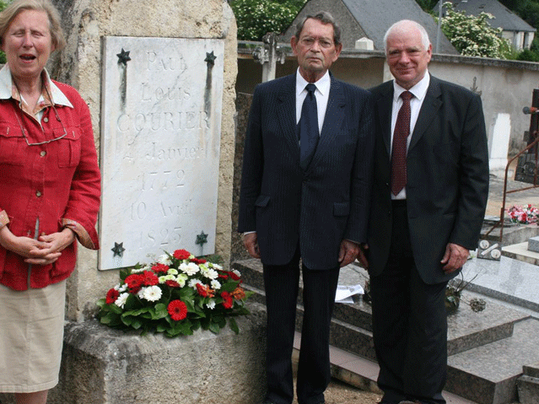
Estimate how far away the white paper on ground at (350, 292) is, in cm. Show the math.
Edge pixels: (335, 293), (364, 293)
True size ~ 18.5 cm
Size in the image = 364 - 335 = 29 px
Focal length ~ 820 px
Distance from the camera = focal length * true size / size in the image = 820 * 18.5 / 29 = 523.1 cm
